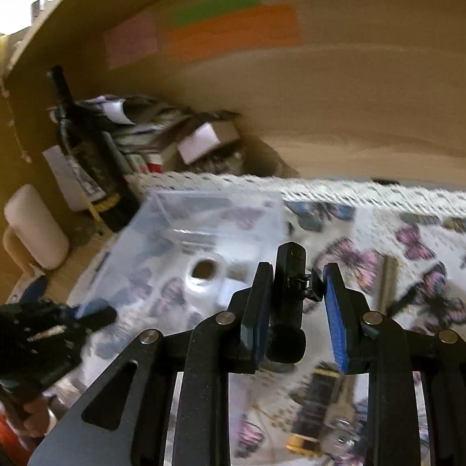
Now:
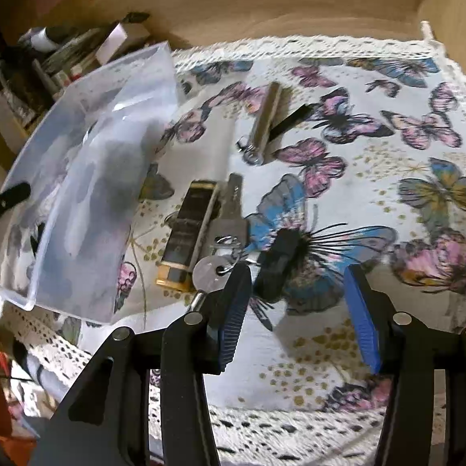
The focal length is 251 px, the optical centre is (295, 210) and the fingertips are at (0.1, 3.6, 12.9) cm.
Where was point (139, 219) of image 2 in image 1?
[262, 389]
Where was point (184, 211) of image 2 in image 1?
[313, 395]
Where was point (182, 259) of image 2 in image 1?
[313, 434]
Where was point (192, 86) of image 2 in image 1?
[294, 229]
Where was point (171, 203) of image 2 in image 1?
[293, 379]
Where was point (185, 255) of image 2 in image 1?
[315, 431]
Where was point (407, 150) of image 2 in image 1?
out of view
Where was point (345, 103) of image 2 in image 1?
[442, 284]
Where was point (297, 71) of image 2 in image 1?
[401, 235]
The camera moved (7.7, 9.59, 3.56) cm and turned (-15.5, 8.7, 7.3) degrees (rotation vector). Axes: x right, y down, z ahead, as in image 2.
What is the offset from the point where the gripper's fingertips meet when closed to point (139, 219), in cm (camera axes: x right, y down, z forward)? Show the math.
Match in image 1: (262, 389)
Lens distortion: too large to triangulate
Depth ≈ 16.4 cm
Right of the camera ≈ -11.9 cm
Down from the camera ≈ 0.7 cm
Offset = (right, down, depth) - fingertips = (-11.9, 0.7, 16.4) - (0.1, 3.6, 12.9) = (-12.0, -2.9, 3.5) cm
If I closed now, would that point be between the fingertips? no
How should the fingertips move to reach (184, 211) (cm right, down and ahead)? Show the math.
Match in image 1: (313, 395)
Lens distortion: too large to triangulate
Depth ≈ 15.8 cm
Right of the camera ≈ -7.5 cm
Down from the camera ≈ 0.1 cm
Offset = (right, down, depth) - fingertips = (-7.5, 0.1, 15.8) - (0.1, 3.6, 12.9) = (-7.6, -3.5, 2.9) cm
If I closed now, would that point be between the fingertips? no
